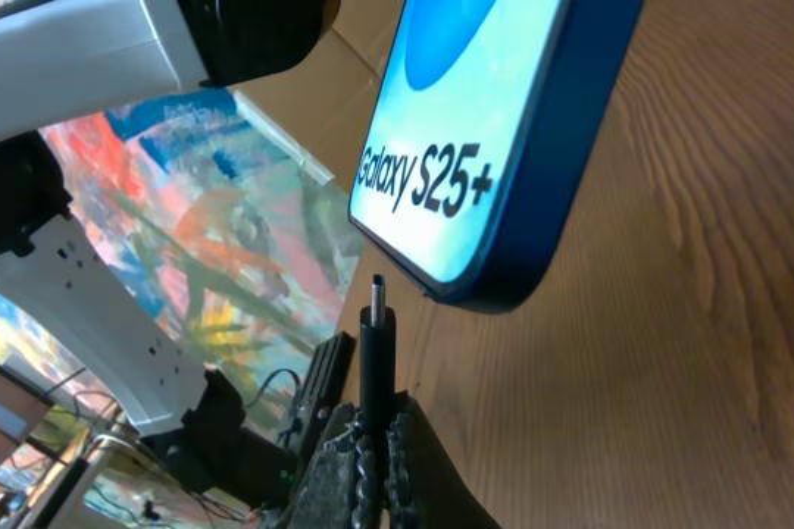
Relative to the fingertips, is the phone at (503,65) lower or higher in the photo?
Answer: Higher.
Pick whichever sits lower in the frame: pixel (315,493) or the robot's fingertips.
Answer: Pixel (315,493).
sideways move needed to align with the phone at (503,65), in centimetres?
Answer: Right by 1.5 centimetres.
